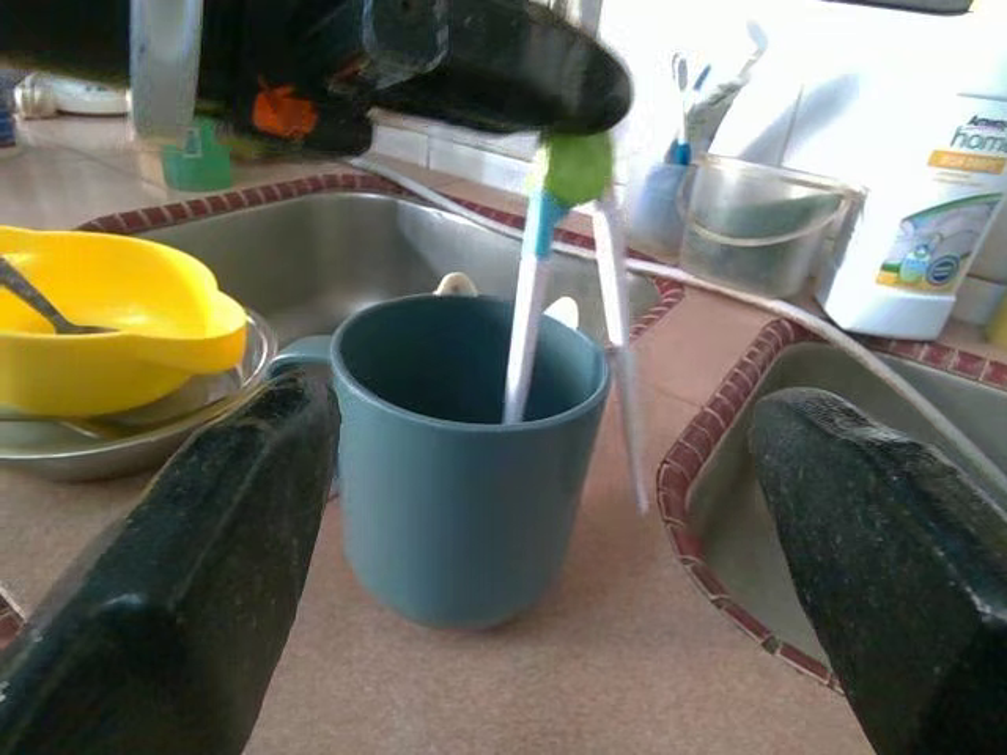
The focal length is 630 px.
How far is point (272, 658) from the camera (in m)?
0.074
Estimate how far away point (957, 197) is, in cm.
40.1
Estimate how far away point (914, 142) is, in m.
0.399
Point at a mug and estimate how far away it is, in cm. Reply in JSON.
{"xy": [460, 502], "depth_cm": 17.2}
